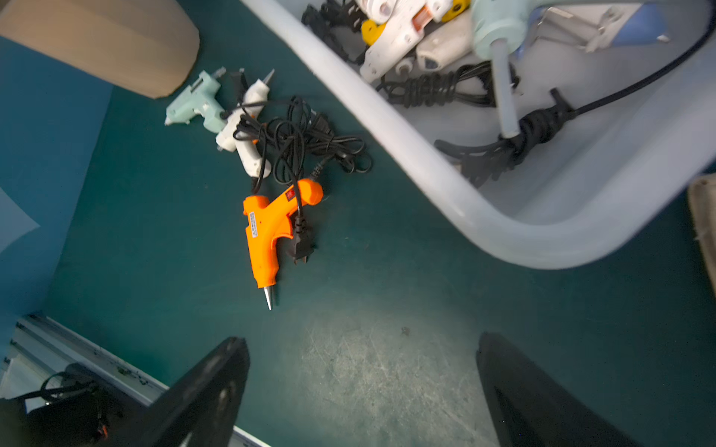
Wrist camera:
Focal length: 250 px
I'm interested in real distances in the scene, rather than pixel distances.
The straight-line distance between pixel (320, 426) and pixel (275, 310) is 120 mm.
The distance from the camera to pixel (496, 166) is 216 mm.
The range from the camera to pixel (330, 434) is 249 mm.
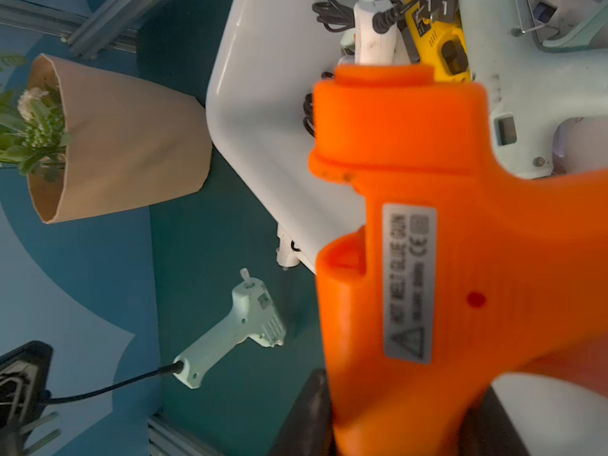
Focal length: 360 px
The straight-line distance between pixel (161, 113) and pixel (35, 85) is 156 mm.
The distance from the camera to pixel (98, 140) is 470 mm.
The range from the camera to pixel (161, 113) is 521 mm.
